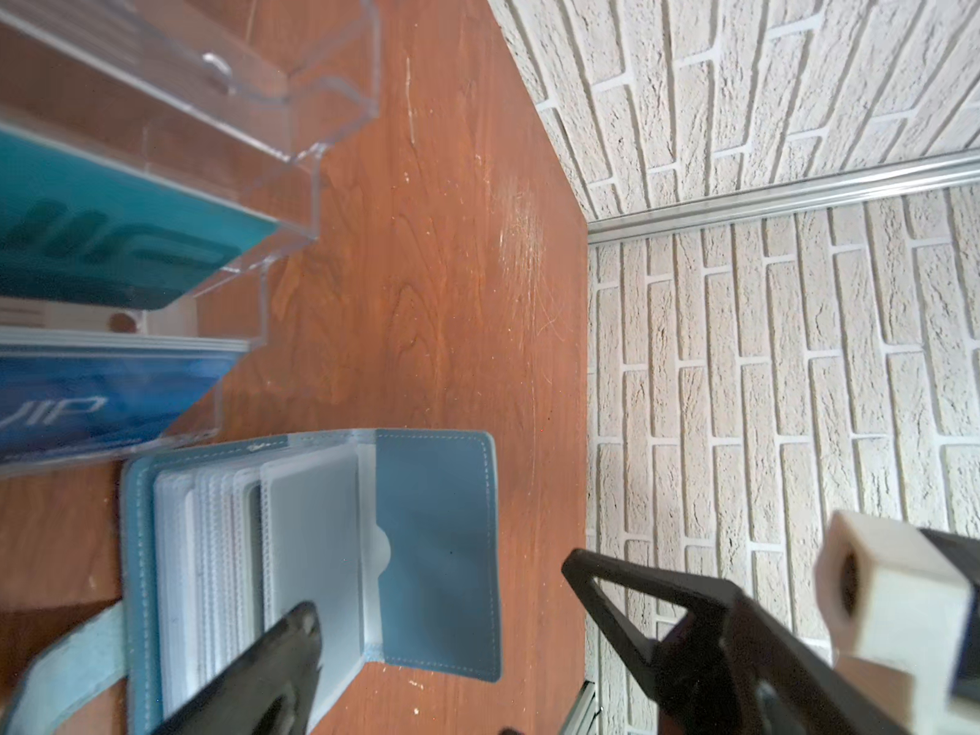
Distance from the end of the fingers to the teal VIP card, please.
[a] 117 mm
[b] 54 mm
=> a
